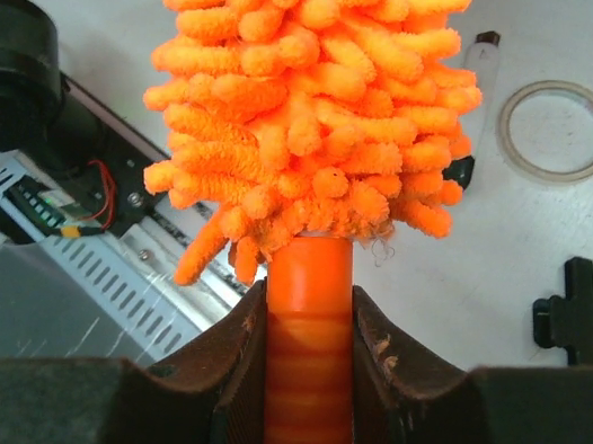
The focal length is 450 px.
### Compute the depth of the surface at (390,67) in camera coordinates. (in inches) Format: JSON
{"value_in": 4.5}

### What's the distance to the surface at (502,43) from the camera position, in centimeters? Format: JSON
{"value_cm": 39.9}

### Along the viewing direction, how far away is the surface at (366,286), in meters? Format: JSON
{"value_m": 0.344}

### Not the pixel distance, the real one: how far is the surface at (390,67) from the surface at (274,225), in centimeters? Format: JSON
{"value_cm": 5.0}

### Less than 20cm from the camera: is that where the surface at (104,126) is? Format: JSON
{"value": false}

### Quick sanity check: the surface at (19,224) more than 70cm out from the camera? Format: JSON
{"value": false}

